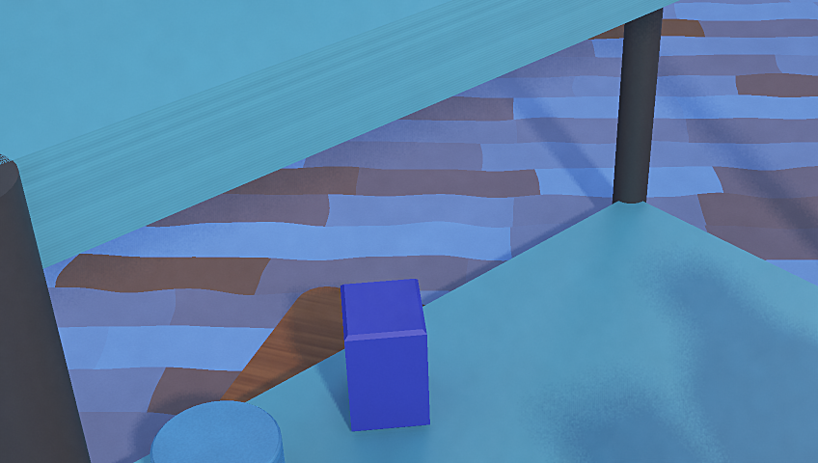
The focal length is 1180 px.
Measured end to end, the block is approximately 52 mm.
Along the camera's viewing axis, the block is 402 mm out.
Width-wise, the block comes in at 28 mm.
